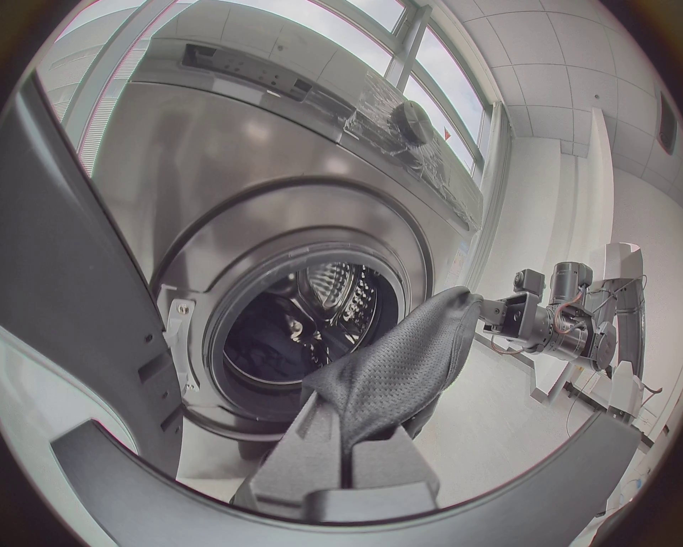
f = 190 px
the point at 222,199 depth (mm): 131
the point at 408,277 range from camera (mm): 296
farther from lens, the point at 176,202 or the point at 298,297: point at 298,297
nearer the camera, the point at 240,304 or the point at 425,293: point at 240,304
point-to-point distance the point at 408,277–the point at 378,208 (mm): 135
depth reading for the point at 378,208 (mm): 217
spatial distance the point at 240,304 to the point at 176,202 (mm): 110
